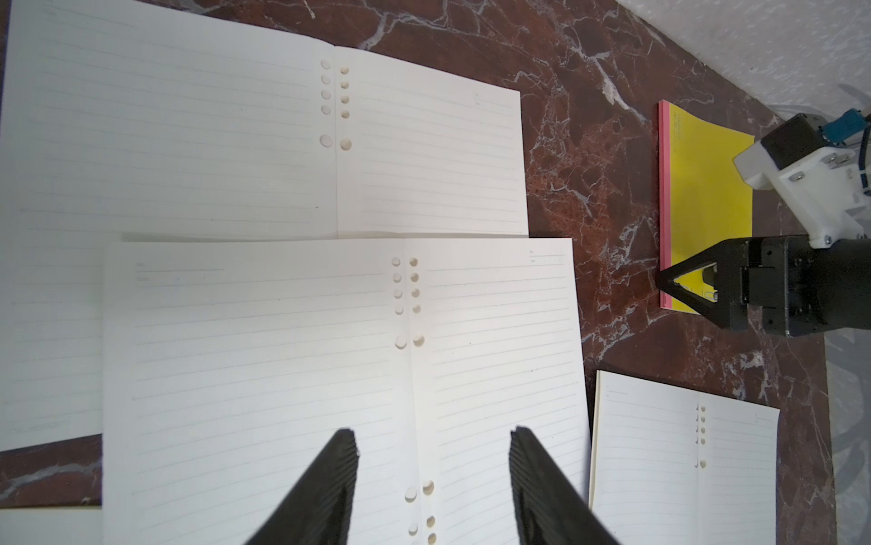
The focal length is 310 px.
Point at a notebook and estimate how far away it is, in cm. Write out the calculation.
Pixel: (413, 341)
Edge pixels: (104, 391), (584, 391)
Apparent size = 584 - 104 = 480 px
Actual size ≈ 30.6 cm
Distance = focal length × actual size / apparent size = 310 × 30.6 / 480 = 19.8 cm
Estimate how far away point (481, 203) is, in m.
0.232
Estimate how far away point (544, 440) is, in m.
0.235
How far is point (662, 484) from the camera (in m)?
0.281
